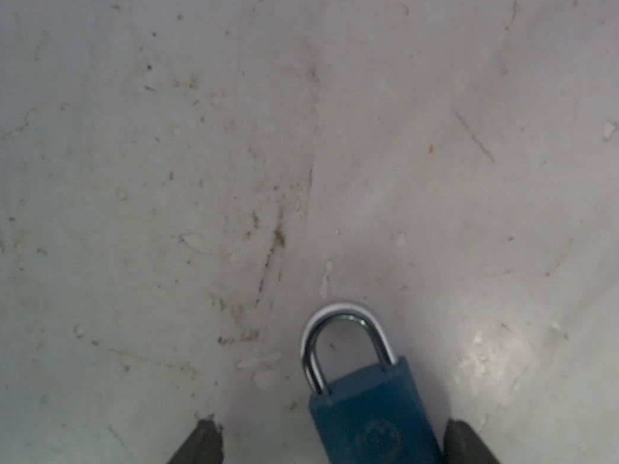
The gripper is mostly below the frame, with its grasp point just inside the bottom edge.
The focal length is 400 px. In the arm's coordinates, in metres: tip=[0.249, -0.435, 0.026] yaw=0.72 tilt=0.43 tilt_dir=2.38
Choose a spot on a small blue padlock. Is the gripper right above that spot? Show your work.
Small blue padlock: at (370, 439)
Going straight down, the gripper lands at: (332, 450)
Offset right in the image ≈ 0.010 m
Offset up in the image ≈ 0.005 m
Image right, in the arm's axes = (cos(yaw), sin(yaw)) = (cos(0.72), sin(0.72)) = (0.752, 0.659)
Image up, in the arm's axes = (-sin(yaw), cos(yaw)) = (-0.659, 0.752)
Move = offset right × image right + offset up × image up = 0.010 × (0.752, 0.659) + 0.005 × (-0.659, 0.752) = (0.004, 0.010) m
New position = tip + move = (0.249, -0.435) + (0.004, 0.010) = (0.253, -0.425) m
Distance to move = √(0.004² + 0.010²) = 0.011 m
Lined up (within 0.02 m)? 0.011 < 0.02, so yes
